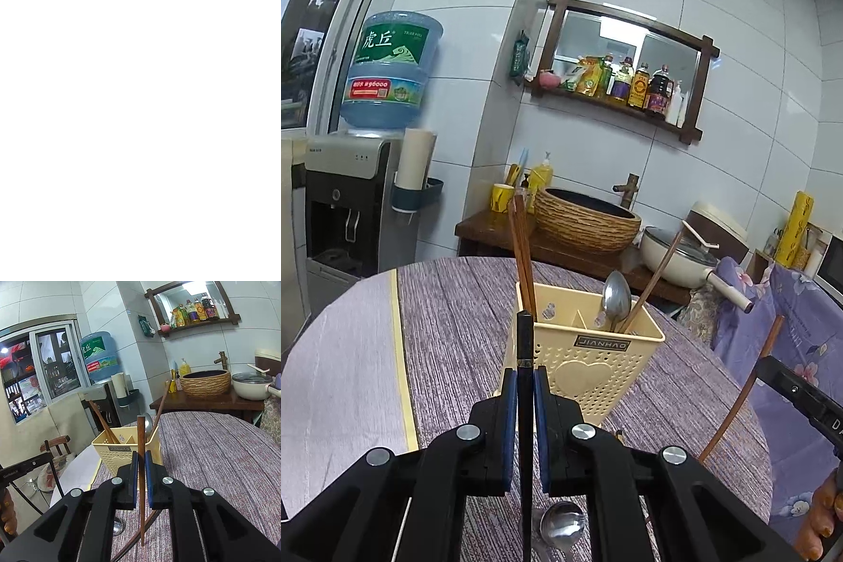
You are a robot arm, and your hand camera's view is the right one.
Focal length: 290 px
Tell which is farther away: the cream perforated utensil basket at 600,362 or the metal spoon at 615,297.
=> the metal spoon
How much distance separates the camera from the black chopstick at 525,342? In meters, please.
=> about 0.114 m
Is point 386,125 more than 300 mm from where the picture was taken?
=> yes
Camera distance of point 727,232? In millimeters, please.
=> about 1010 mm
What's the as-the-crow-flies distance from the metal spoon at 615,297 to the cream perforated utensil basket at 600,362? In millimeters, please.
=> about 76 mm
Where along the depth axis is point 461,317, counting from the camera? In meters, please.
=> about 0.446 m
